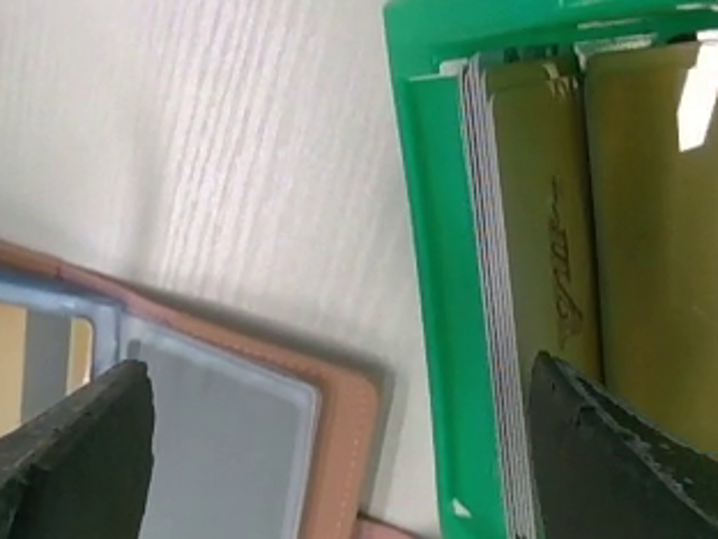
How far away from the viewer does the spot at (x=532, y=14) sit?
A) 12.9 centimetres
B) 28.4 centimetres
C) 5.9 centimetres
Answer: A
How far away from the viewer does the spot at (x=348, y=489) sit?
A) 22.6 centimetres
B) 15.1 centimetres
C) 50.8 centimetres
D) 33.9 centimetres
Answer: A
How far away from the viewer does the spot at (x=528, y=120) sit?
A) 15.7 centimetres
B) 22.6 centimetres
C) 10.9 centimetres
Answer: A
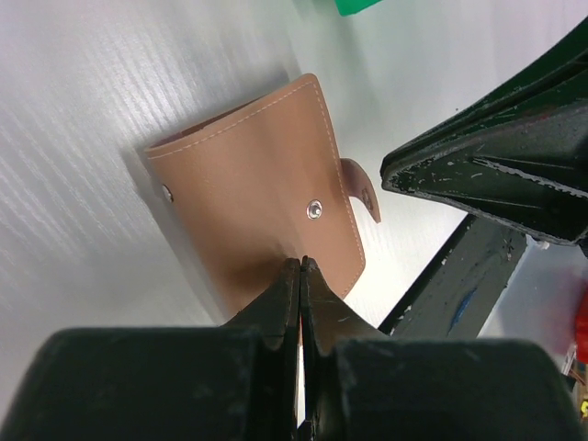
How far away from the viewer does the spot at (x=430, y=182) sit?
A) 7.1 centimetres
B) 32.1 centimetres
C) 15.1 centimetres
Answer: C
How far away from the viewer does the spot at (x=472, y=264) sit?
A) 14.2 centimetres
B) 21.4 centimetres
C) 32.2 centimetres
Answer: C
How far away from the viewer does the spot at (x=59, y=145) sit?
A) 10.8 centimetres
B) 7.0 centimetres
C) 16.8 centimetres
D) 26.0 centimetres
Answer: A
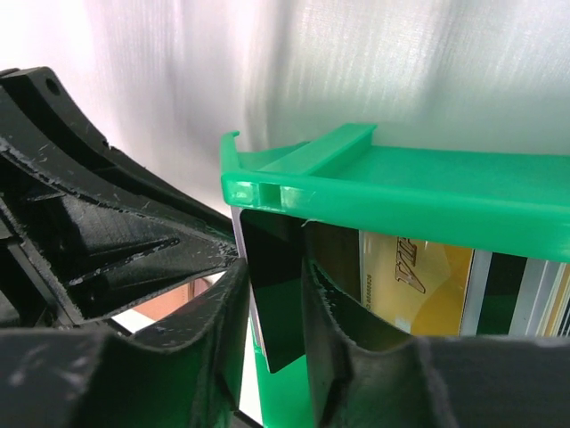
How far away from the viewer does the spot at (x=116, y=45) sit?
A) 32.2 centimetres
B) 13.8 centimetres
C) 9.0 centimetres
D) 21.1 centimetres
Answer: D
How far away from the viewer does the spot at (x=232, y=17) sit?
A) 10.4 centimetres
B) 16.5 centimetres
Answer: B
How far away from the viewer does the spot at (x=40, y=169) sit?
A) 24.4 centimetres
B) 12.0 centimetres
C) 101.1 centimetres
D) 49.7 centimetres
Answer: B
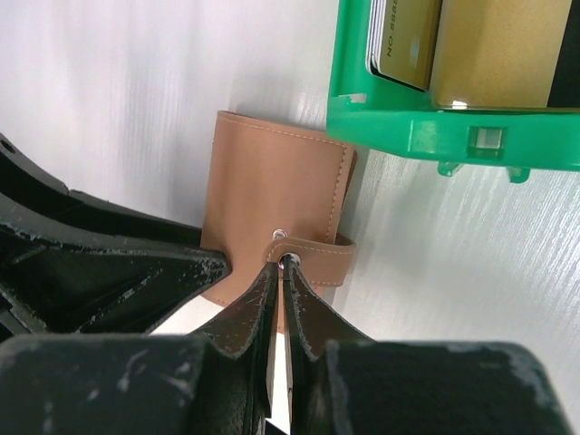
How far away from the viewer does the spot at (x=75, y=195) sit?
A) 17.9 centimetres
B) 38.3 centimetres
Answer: A
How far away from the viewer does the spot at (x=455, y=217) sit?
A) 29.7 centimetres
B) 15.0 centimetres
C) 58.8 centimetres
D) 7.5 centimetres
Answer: B
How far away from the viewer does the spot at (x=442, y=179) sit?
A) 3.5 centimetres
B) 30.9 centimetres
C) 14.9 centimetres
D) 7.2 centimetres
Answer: C
